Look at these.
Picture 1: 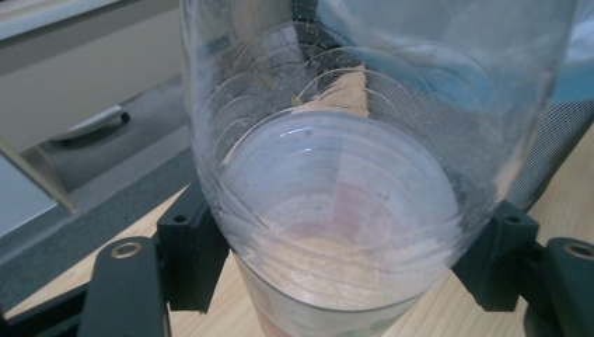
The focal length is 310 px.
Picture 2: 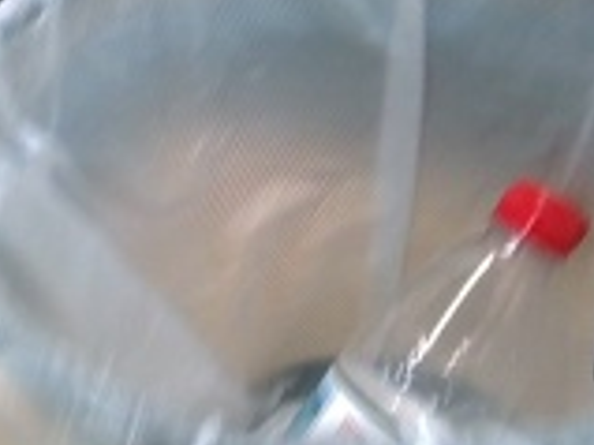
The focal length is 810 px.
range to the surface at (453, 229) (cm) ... 38.0
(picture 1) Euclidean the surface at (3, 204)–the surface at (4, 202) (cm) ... 0.7
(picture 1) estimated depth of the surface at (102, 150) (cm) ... 161.8
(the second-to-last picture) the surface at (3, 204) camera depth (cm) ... 116.0
